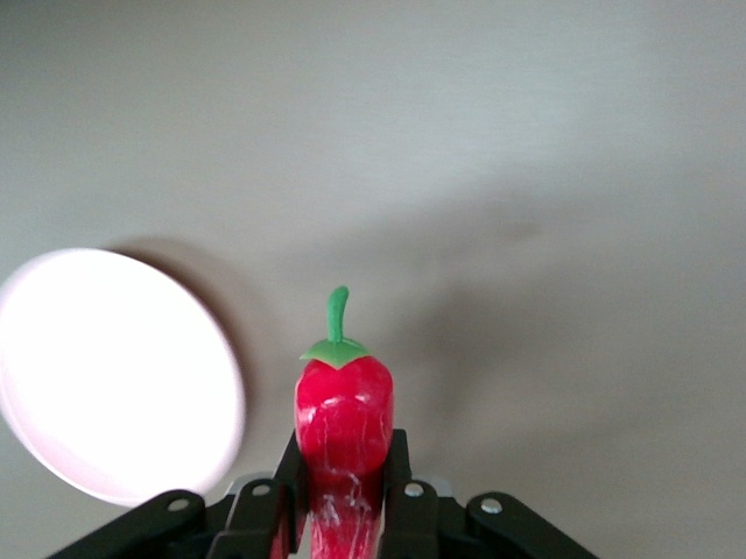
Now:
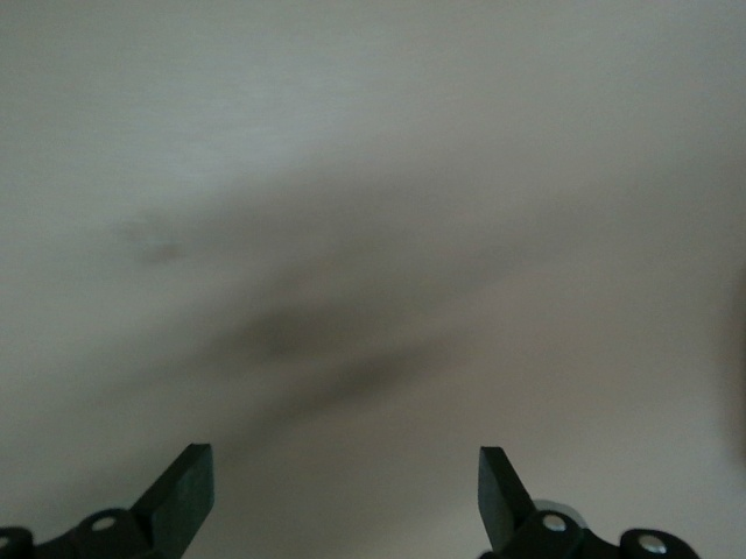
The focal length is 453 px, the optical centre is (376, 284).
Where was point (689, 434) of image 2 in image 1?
out of view
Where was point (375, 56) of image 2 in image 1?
out of view
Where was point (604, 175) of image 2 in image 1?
out of view
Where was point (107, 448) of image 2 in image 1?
[451, 401]
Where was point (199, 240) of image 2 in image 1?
[569, 218]
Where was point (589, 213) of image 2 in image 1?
out of view
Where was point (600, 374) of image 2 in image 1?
out of view
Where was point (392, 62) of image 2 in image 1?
out of view
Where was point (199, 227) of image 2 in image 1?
[571, 206]
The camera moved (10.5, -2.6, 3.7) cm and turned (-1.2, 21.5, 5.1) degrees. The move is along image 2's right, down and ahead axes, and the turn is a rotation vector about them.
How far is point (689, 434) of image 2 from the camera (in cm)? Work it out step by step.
Same point in image 1: out of view, so can't triangulate
Depth ≈ 37.6 cm
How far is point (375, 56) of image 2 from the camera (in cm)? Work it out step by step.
Same point in image 1: out of view, so can't triangulate
Depth ≈ 25.1 cm
